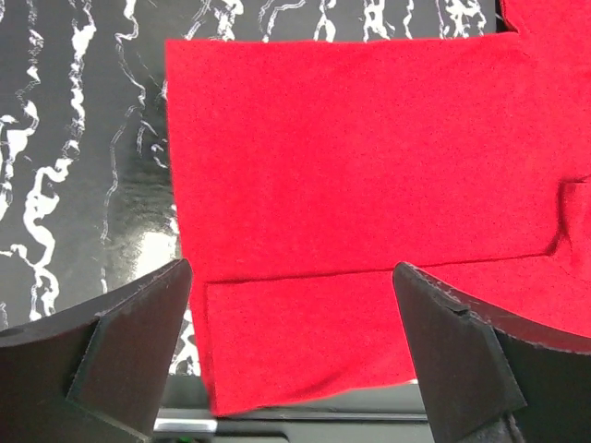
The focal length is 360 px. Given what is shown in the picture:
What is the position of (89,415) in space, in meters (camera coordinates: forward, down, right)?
(0.077, 0.041, -0.045)

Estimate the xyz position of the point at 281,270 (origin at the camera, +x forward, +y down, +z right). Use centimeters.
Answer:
(35.6, 4.5, -1.6)

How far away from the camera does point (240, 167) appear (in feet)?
1.154

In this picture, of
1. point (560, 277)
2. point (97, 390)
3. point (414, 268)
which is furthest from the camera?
point (560, 277)

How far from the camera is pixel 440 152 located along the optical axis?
1.301ft

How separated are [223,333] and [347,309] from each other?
0.124 m

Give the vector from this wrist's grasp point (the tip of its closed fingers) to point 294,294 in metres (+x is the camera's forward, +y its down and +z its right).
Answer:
(0.205, 0.050, -0.001)

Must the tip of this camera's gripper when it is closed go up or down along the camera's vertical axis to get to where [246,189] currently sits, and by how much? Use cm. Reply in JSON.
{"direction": "up", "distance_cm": 5.4}

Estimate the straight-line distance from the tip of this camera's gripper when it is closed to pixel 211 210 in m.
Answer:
0.213

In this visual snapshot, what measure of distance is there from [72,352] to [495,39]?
50.3 centimetres

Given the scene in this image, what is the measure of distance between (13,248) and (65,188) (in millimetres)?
66

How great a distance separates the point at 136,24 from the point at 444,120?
0.332m

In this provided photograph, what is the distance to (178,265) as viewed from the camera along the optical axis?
13.6 centimetres

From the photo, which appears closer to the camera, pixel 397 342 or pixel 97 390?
pixel 97 390

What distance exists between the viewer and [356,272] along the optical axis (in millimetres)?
372

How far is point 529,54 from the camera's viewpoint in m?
0.427

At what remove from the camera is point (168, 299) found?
12.2cm

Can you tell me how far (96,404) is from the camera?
0.079 meters

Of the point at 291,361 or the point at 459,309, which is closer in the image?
the point at 459,309

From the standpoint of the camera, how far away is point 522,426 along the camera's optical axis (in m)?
0.070

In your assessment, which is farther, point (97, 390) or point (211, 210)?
point (211, 210)

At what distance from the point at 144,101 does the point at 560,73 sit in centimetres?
48.4

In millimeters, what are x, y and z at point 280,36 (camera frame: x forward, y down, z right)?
(368, -194, -17)

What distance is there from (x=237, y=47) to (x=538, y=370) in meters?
0.371

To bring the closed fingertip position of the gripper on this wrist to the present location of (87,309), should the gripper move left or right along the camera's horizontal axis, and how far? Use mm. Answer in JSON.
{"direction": "left", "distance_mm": 51}

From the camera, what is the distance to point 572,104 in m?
0.439

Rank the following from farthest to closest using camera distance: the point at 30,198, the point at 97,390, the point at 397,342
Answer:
1. the point at 397,342
2. the point at 30,198
3. the point at 97,390
